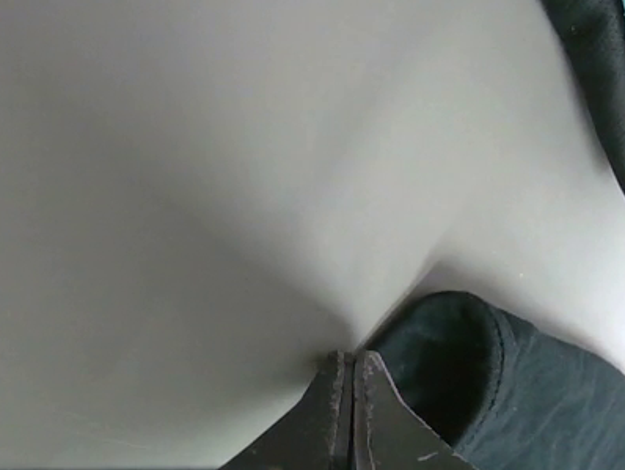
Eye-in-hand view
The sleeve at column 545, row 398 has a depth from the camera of 20.9 cm.
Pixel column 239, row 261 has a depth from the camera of 11.6 cm.
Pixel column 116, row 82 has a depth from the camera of 9.0 cm.
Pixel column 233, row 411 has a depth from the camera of 13.2 cm.
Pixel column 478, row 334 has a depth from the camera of 16.6 cm.
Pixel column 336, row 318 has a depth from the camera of 13.8 cm.
